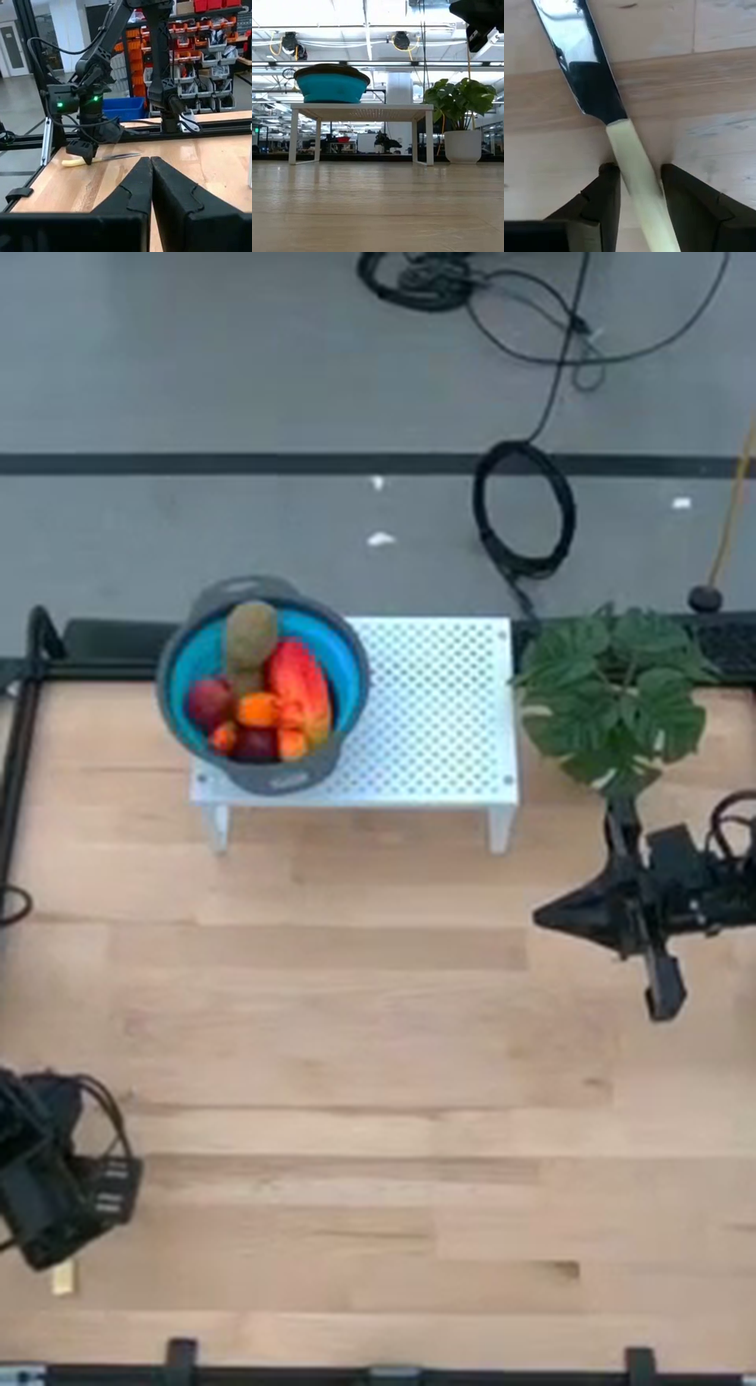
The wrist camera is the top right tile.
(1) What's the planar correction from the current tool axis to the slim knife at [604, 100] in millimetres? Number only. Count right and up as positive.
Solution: (-15, 37)
